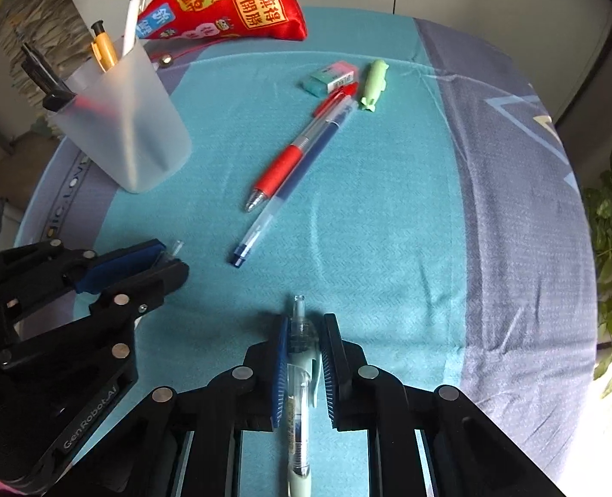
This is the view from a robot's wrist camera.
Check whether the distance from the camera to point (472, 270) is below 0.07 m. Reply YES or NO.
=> NO.
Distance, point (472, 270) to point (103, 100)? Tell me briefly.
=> About 0.219 m.
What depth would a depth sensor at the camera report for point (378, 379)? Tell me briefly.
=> 0.073 m, roughly.
